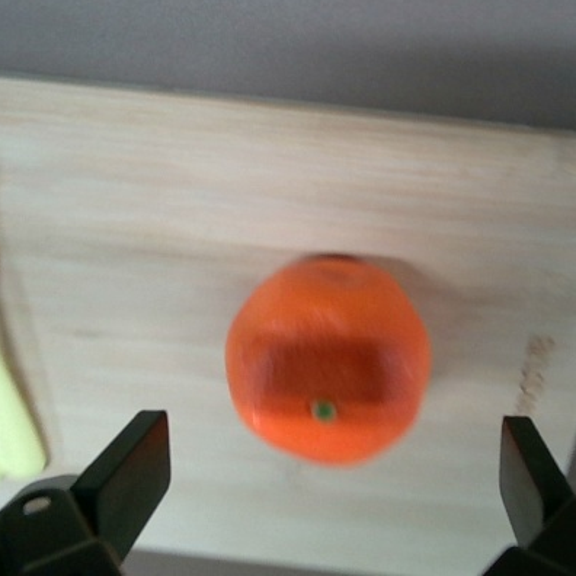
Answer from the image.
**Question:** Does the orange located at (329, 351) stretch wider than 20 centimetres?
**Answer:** no

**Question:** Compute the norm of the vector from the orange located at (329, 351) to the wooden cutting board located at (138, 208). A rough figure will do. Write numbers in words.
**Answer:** ten centimetres

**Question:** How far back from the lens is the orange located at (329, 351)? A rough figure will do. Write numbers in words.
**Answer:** nineteen centimetres

